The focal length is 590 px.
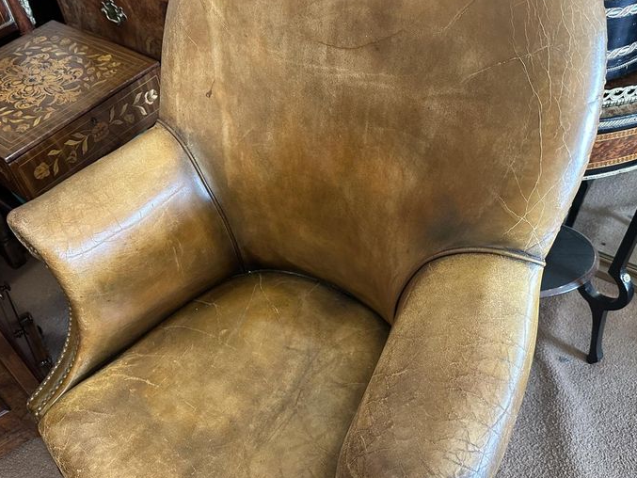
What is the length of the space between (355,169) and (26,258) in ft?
4.95

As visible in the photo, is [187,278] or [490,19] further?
[187,278]

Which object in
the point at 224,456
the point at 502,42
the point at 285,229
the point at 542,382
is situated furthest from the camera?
the point at 542,382

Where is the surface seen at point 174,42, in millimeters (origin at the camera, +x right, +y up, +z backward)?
(-247, 337, -998)

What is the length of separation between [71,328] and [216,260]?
0.92ft

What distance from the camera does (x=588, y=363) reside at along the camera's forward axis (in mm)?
1586

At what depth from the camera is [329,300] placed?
42.6 inches

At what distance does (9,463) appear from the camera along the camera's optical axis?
149 centimetres

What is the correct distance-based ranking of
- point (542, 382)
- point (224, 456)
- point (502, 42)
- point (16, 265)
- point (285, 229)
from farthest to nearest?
1. point (16, 265)
2. point (542, 382)
3. point (285, 229)
4. point (224, 456)
5. point (502, 42)

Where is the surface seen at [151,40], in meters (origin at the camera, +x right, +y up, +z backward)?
(-0.53, 0.63, -1.86)

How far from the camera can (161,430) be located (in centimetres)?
90

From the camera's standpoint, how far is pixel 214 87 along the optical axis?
999mm

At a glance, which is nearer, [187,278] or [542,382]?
[187,278]

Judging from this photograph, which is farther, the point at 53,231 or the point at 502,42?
the point at 53,231

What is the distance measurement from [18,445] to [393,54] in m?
1.36

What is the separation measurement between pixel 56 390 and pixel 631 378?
4.46 ft

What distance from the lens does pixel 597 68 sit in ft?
2.31

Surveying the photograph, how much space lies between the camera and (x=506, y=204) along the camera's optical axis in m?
0.76

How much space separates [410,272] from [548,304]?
102 centimetres

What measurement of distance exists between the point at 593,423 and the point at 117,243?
1.19 meters

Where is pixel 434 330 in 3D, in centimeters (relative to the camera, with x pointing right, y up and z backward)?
(14, -11, -72)

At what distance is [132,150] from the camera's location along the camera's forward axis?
1.03 metres

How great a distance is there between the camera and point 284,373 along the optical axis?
97 cm
